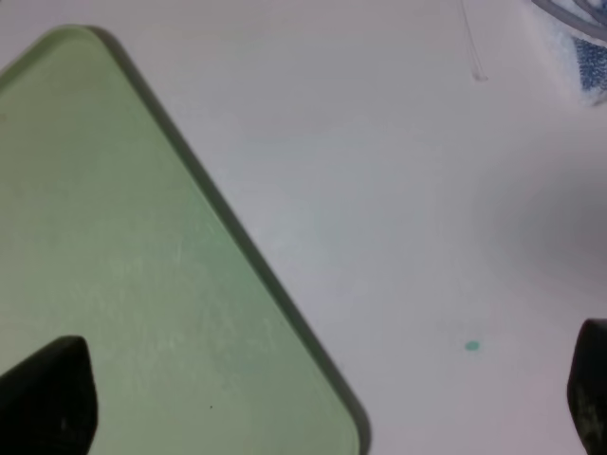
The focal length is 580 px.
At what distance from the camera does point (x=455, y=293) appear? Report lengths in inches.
14.7 inches.
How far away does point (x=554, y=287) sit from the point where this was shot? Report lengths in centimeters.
36.0 centimeters or so.
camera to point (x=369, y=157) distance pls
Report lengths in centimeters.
Its depth is about 38.4 centimeters.
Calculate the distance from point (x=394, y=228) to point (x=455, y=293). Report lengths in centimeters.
approx 5.7 centimeters
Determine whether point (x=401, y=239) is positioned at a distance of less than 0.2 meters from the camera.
No
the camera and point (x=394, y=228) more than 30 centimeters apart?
Yes
